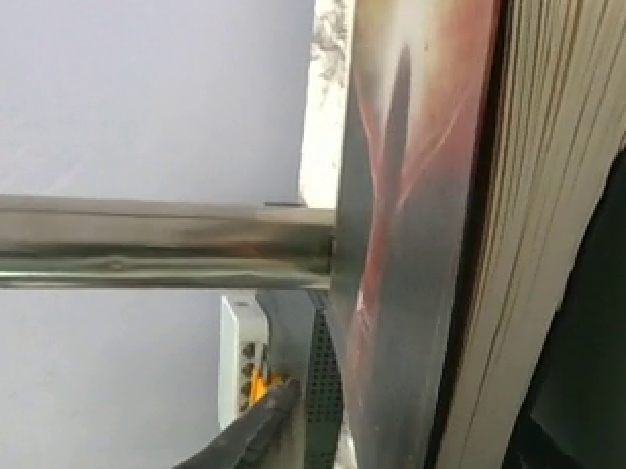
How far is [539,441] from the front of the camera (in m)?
0.10

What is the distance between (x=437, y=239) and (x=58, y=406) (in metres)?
0.60

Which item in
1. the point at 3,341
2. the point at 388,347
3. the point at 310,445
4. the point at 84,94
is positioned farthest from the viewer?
the point at 3,341

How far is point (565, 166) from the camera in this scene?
94 mm

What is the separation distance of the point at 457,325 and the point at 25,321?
573mm

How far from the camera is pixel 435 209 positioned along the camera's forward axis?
0.379ft

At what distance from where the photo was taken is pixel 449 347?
10.5cm

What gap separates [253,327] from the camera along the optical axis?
55.9 centimetres

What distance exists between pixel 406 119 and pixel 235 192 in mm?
493

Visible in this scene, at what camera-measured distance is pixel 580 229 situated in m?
0.10

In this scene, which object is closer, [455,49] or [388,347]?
[455,49]

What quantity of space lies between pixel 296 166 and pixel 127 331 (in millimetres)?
185

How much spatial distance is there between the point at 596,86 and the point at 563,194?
13 mm

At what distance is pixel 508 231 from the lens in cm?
9.8

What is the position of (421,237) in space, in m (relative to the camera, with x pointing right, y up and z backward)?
(0.017, -0.001, -0.123)

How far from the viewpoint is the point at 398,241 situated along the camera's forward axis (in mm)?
141

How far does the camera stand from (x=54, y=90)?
57.6 cm

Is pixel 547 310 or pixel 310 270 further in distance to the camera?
pixel 310 270

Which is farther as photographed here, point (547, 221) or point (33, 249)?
point (33, 249)

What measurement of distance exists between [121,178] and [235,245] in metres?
0.39

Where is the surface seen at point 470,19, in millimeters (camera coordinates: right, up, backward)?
(21, 28, -105)

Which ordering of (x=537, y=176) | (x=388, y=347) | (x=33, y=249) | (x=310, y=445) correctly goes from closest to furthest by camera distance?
1. (x=537, y=176)
2. (x=388, y=347)
3. (x=33, y=249)
4. (x=310, y=445)

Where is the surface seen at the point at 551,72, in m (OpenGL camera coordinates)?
(0.028, 0.019, -0.092)
